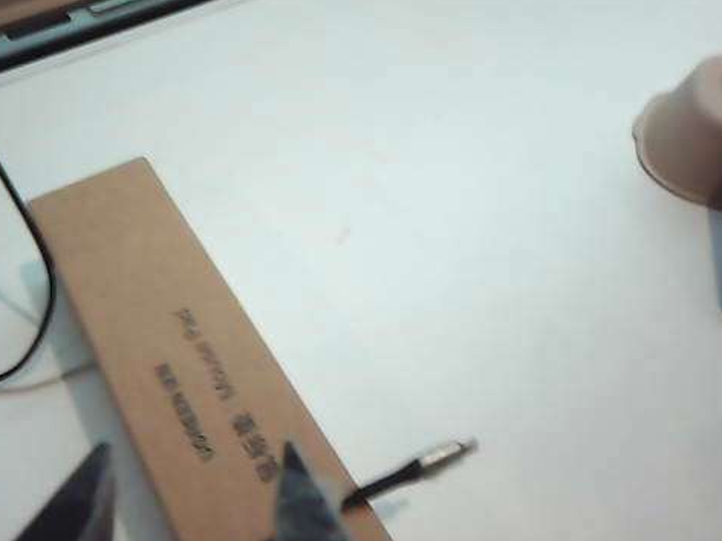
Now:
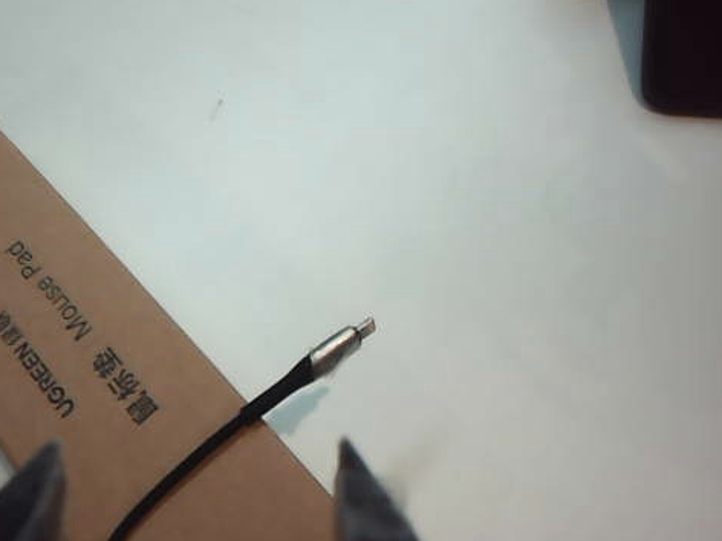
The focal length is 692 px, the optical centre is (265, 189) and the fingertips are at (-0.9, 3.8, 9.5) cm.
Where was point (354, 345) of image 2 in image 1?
[458, 458]
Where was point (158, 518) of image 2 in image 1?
out of view
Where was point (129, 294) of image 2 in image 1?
[270, 372]
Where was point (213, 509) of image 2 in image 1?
out of view
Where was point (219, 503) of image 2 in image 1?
out of view
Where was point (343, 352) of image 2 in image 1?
[447, 462]
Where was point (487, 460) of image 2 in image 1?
out of view
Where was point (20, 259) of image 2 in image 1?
[185, 323]
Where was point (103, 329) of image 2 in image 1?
[245, 396]
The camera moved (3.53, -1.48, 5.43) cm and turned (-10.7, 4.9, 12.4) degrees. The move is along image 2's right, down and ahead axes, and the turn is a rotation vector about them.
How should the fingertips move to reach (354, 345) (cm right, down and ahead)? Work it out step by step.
Match in image 1: (458, 458)
Lens distortion: small
Without the rotation = (458, 458) rotated by (10.7, -4.9, -12.4) degrees = (424, 277)
Disparity in x = 424 - 354 = 70 px
Pixels from centre = 424 - 265 = 159 px
Depth = (focal length * move right - pixels from centre * move ahead) / disparity = (692 * 3.53 - 159 * 5.43) / 70 = (2442.76 - 863.37) / 70 = 1579.39 / 70 = 22.6 cm
Right of the camera = (x - centre x) * depth / focal length = (354 - 265) * 22.6 / 692 = 2.9 cm
Down from the camera = (y - centre y) * depth / focal length = (345 - 189) * 22.6 / 692 = 5.1 cm
From the fingertips = (right, down, depth) - fingertips = (2.9, 5.1, 22.6) - (-0.9, 3.8, 9.5) = (3.8, 1.3, 13.1) cm
Would the fingertips close on that exact spot? no
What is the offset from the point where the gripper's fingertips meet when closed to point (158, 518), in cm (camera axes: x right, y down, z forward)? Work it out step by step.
Match in image 1: out of view, so can't triangulate
Estimated depth: about 20.4 cm
Right of the camera = (x - centre x) * depth / focal length = (158 - 265) * 20.4 / 692 = -3.2 cm
Down from the camera = (y - centre y) * depth / focal length = (518 - 189) * 20.4 / 692 = 9.7 cm
From the fingertips = (right, down, depth) - fingertips = (-3.2, 9.7, 20.4) - (-0.9, 3.8, 9.5) = (-2.3, 5.9, 10.9) cm
Would the fingertips close on that exact spot? no
